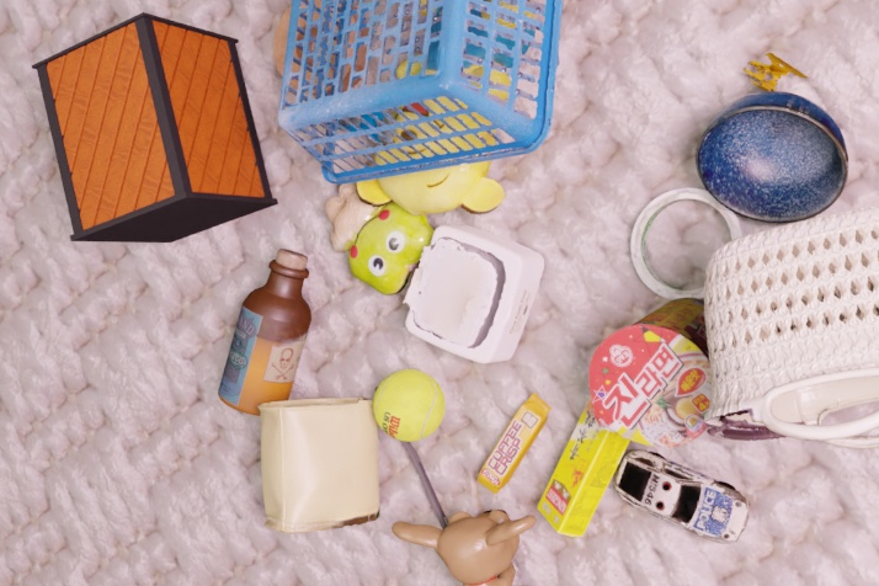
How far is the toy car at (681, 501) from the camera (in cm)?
93.2
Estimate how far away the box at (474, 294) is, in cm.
98.3
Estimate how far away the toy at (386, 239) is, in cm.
104.6
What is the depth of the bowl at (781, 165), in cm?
87.4
